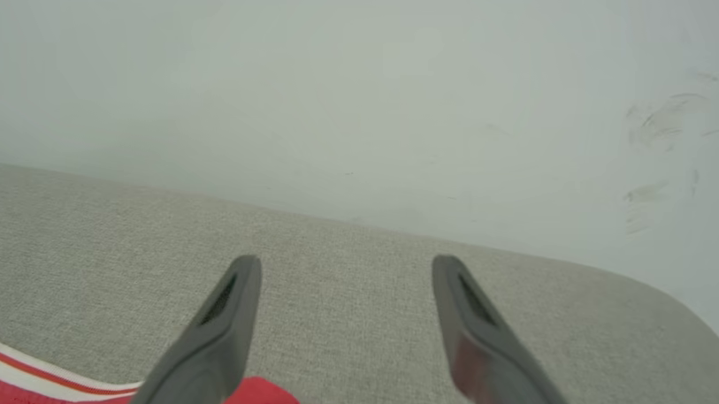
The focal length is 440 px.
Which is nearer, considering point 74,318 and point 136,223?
point 74,318

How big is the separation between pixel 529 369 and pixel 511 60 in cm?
49.6

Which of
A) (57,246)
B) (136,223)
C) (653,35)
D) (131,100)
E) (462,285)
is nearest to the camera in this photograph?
(462,285)

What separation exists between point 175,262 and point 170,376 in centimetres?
26.3

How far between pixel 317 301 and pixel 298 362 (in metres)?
0.058

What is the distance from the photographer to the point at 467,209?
1.934 feet

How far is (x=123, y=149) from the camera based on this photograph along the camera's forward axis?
1.944ft

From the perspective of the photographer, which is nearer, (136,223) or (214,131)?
(136,223)

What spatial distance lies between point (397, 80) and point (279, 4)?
15.7 cm

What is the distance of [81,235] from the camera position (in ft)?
1.067

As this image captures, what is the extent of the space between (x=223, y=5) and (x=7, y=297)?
1.268 feet

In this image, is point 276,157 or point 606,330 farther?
point 276,157

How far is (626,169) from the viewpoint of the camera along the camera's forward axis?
0.550 m

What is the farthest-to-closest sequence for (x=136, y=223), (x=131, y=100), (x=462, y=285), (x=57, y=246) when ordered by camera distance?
(x=131, y=100)
(x=136, y=223)
(x=57, y=246)
(x=462, y=285)

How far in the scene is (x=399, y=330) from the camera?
28.6 centimetres

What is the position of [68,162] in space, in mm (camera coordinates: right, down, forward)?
(-418, -58, 608)

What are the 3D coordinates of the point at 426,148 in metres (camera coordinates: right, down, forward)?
(0.085, -0.068, 0.559)

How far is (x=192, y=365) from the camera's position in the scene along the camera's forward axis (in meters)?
0.073

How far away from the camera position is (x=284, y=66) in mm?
530

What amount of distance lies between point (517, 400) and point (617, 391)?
0.875 feet

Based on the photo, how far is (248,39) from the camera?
520 mm

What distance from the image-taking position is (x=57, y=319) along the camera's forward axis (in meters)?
0.243

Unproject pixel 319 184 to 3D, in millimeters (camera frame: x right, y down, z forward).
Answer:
(-53, -24, 591)
